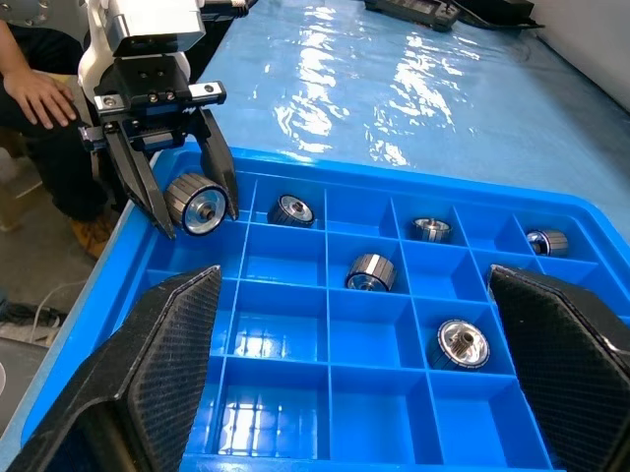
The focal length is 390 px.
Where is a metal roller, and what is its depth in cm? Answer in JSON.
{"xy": [195, 201], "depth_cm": 22.8}
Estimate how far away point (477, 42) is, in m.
0.787
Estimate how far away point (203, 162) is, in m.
0.266
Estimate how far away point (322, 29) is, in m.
0.706
